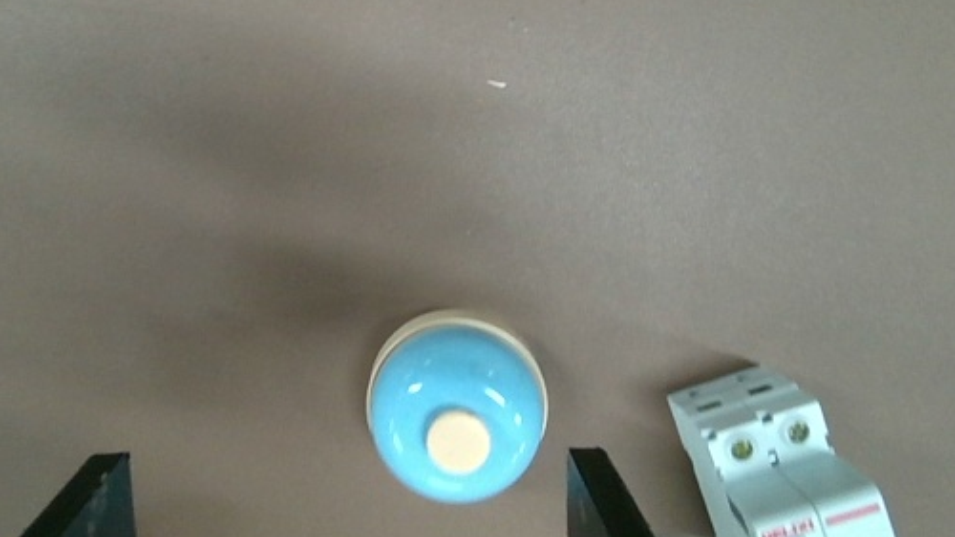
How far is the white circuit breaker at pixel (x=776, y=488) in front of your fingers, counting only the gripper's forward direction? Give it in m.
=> 0.044
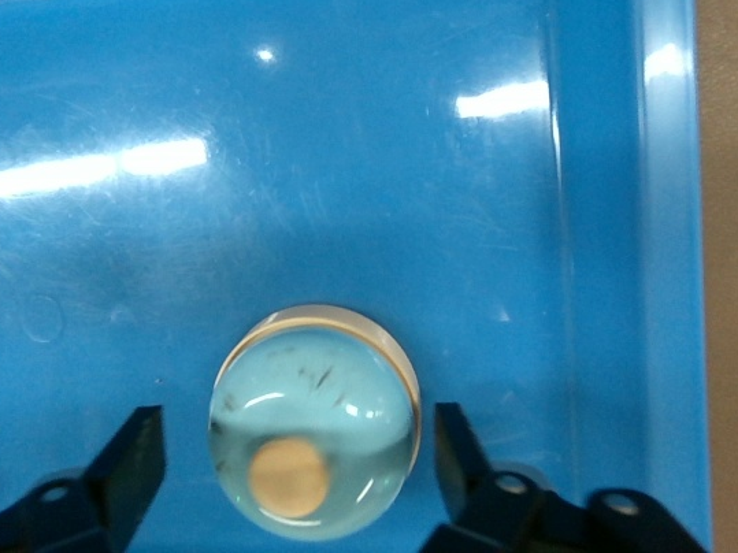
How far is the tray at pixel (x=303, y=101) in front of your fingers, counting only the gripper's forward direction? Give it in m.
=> 0.011
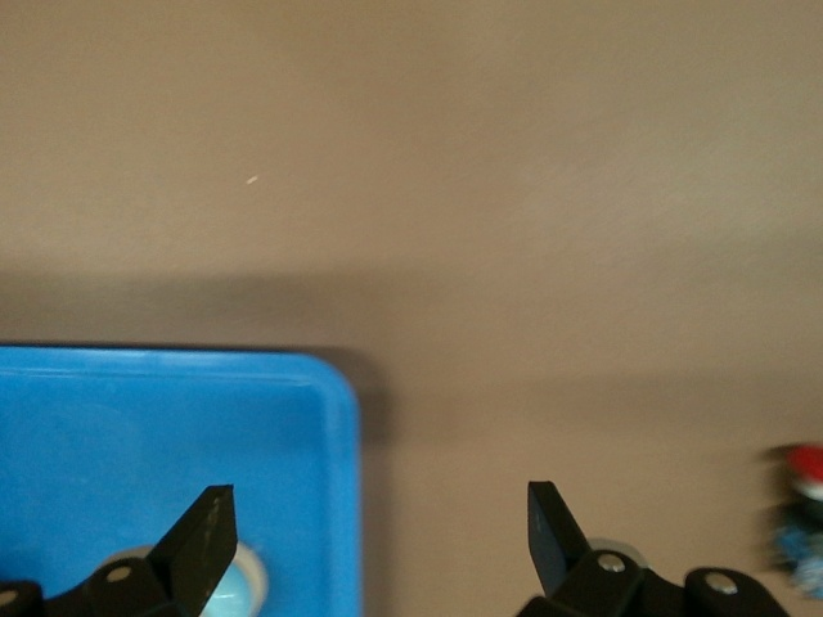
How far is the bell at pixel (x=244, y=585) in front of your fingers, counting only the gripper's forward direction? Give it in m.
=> 0.136
